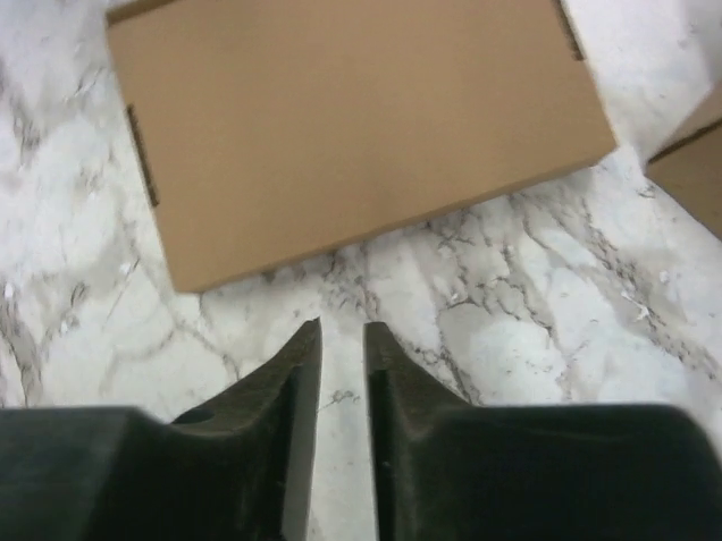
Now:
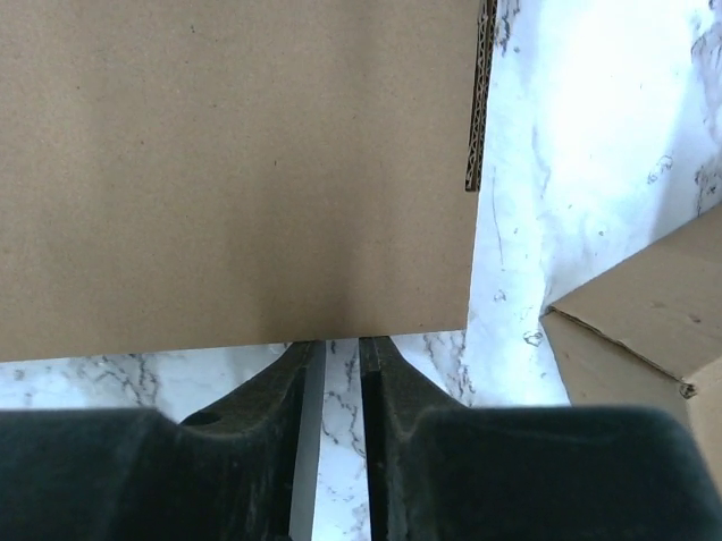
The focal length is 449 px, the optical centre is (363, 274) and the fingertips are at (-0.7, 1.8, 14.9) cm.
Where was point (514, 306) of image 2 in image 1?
[618, 172]
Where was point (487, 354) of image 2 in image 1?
[613, 215]
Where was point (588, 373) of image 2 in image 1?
[704, 184]
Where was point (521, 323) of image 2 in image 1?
[630, 183]
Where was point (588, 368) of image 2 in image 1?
[701, 178]
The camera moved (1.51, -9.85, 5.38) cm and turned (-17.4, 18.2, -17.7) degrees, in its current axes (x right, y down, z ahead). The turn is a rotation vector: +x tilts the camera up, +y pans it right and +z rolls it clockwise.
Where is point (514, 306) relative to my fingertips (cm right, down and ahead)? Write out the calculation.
In image 1: (618, 172)
Lens distortion: small
Without the rotation = (618, 172) rotated by (17.4, -18.2, 17.7) degrees = (506, 101)
Parallax in y = 101 - 306 = -205 px
Pixels from centre = 101 - 274 = -173 px
Depth = (focal length * move down - pixels from centre * move ahead) / parallax = (449 * (-9.85) - (-173) * 5.38) / (-205) = (-4422.65 - (-930.74)) / (-205) = -3491.91 / (-205) = 17.0 cm
Right of the camera = (x - centre x) * depth / focal length = (514 - 363) * 17.0 / 449 = 5.7 cm
Down from the camera = (y - centre y) * depth / focal length = (306 - 274) * 17.0 / 449 = 1.2 cm
From the fingertips = (right, down, depth) - fingertips = (5.7, 1.2, 17.0) - (-0.7, 1.8, 14.9) = (6.4, -0.6, 2.1) cm
Between the fingers? no
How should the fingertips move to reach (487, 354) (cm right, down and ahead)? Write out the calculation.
In image 1: (613, 215)
Lens distortion: small
Without the rotation = (613, 215) rotated by (17.4, -18.2, 17.7) degrees = (486, 140)
Parallax in y = 140 - 354 = -214 px
Pixels from centre = 140 - 274 = -134 px
Depth = (focal length * move down - pixels from centre * move ahead) / parallax = (449 * (-9.85) - (-134) * 5.38) / (-214) = (-4422.65 - (-720.92)) / (-214) = -3701.73 / (-214) = 17.3 cm
Right of the camera = (x - centre x) * depth / focal length = (487 - 363) * 17.3 / 449 = 4.8 cm
Down from the camera = (y - centre y) * depth / focal length = (354 - 274) * 17.3 / 449 = 3.1 cm
From the fingertips = (right, down, depth) - fingertips = (4.8, 3.1, 17.3) - (-0.7, 1.8, 14.9) = (5.5, 1.3, 2.4) cm
Between the fingers? no
